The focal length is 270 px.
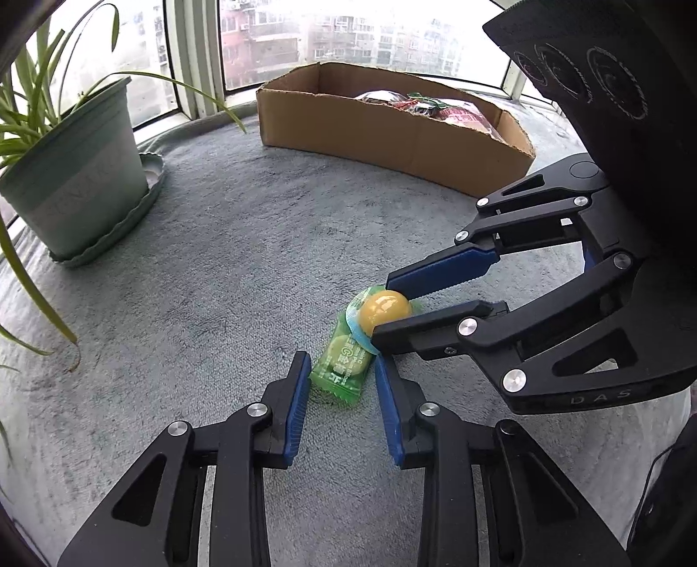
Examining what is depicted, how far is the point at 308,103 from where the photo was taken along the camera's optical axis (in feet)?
0.598

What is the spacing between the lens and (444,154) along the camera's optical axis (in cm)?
18.9

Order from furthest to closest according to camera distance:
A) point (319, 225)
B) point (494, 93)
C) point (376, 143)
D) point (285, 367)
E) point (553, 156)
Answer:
point (494, 93) → point (553, 156) → point (376, 143) → point (319, 225) → point (285, 367)

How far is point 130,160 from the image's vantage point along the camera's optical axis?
0.489 ft

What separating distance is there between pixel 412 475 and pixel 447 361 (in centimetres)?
6.2

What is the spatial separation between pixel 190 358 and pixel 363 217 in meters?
0.144

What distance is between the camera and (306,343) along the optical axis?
0.133 meters

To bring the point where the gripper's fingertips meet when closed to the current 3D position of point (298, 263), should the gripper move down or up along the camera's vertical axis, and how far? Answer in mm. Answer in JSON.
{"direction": "up", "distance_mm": 51}

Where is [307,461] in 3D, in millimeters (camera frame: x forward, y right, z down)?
(102, -16, 77)

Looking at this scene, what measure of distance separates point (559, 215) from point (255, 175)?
0.713 ft

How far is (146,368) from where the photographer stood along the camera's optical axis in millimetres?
115

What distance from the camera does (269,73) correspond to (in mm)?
298

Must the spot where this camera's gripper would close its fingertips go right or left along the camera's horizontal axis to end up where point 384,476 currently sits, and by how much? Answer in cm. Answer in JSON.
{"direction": "right", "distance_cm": 1.9}

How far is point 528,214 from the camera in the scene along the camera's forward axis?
9.3 cm

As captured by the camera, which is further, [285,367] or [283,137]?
[283,137]

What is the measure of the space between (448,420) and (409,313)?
6.4cm

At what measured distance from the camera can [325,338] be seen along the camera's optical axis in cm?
13.6

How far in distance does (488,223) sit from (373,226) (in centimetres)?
8.8

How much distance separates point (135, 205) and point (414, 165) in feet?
0.803

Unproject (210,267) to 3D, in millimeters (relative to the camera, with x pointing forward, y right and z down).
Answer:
(154, -84, -14)

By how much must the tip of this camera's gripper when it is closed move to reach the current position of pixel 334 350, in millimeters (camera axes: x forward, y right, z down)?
(-4, -4, -6)

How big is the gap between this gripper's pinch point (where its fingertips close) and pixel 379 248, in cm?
7.6

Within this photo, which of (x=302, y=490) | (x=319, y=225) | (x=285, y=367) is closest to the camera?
(x=302, y=490)

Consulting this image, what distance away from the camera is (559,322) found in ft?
0.195

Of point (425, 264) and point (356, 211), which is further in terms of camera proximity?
point (356, 211)

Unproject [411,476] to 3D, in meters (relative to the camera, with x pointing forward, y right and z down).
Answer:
(0.100, 0.032, 0.087)

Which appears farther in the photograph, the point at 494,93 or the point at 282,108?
the point at 494,93
